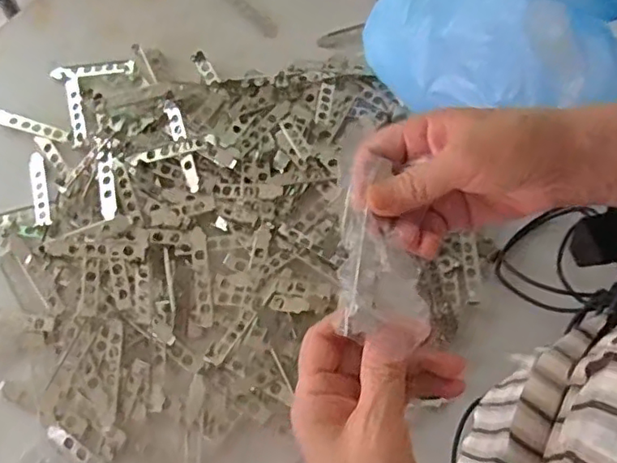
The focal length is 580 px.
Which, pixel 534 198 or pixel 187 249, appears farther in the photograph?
pixel 187 249

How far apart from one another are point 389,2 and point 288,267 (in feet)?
1.158

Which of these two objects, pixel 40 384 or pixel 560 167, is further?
pixel 40 384

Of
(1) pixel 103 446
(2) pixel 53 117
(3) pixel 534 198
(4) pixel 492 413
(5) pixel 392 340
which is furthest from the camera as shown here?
(2) pixel 53 117

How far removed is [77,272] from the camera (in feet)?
2.196

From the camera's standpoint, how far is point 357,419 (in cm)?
31.7

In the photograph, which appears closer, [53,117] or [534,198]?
[534,198]

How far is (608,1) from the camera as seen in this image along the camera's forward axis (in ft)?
1.880

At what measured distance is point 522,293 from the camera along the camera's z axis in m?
0.666

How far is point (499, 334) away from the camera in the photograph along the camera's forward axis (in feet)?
2.165

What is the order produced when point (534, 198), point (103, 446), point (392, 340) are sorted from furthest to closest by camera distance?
1. point (103, 446)
2. point (534, 198)
3. point (392, 340)

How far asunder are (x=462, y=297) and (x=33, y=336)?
1.630 ft

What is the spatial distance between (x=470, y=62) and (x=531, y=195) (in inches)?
11.05

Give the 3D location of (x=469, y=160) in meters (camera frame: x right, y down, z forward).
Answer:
(0.091, -0.040, 0.339)

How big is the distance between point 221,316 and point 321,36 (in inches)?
16.01

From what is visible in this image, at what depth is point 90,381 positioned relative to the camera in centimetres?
63.4

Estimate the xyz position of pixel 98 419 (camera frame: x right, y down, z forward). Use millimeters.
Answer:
(-229, 206, 624)

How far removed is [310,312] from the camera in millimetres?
655

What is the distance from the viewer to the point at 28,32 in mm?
801

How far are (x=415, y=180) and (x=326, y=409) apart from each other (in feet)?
0.476

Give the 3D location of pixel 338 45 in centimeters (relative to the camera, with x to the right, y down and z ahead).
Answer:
(4.0, -25.3, 80.8)

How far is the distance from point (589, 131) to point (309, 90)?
46.8cm

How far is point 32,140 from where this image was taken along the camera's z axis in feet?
2.477
